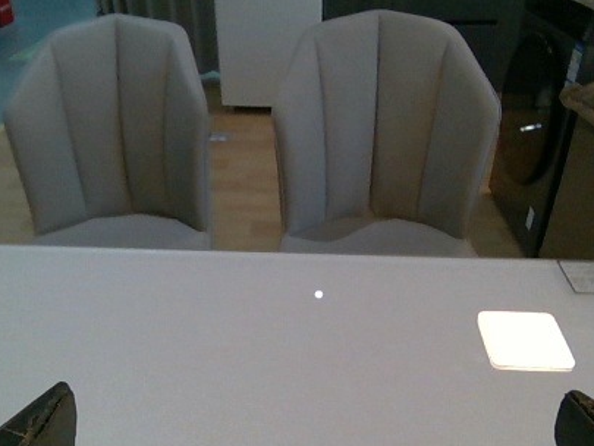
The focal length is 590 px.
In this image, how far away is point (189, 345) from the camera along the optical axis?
641mm

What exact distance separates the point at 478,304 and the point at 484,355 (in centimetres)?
9.6

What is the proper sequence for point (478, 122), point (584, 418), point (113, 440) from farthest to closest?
point (478, 122) > point (113, 440) > point (584, 418)

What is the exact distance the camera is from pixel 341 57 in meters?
1.16

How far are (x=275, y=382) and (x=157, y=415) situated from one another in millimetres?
123

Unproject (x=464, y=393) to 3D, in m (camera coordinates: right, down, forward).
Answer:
(0.167, 0.171, 0.579)

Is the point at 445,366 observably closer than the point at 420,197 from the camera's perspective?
Yes

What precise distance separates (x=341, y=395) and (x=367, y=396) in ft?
0.09

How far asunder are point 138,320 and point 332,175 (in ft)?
2.14

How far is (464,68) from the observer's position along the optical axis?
1138 mm

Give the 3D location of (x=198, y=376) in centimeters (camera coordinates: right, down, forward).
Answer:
(-10.3, 16.0, 59.6)

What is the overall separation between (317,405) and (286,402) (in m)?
0.03

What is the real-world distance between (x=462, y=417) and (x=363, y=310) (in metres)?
0.19

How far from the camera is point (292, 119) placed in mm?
1153

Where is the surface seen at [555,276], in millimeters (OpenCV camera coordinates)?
(336, 71, 773)

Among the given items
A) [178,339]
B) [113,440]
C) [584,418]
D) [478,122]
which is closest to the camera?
[584,418]

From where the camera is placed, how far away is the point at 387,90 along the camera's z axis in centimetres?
118.6

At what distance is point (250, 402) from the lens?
561 millimetres

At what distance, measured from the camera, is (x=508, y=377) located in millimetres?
602

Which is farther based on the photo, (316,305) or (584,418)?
(316,305)

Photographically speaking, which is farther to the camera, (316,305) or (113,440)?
(316,305)

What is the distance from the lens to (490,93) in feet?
3.71

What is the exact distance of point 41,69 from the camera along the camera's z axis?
1.12 metres
